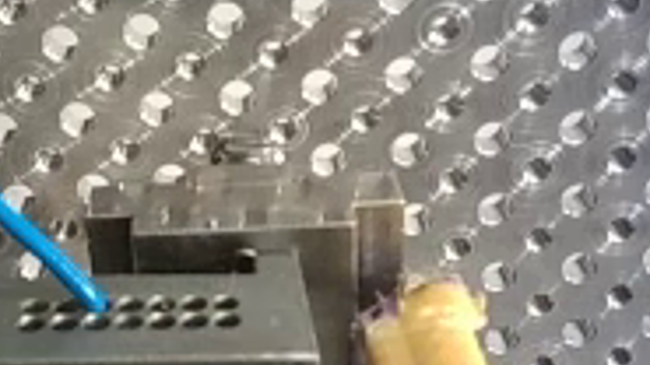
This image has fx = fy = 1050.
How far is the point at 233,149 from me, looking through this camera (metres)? Estimated at 0.284 m.
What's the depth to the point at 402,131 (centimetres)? About 28.9 cm from the camera.
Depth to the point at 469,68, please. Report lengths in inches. The depth is 11.1 in.
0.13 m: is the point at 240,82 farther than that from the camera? yes
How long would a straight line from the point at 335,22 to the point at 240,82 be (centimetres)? Just about 2.9 cm.
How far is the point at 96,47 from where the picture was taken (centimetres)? 26.7 cm, roughly.
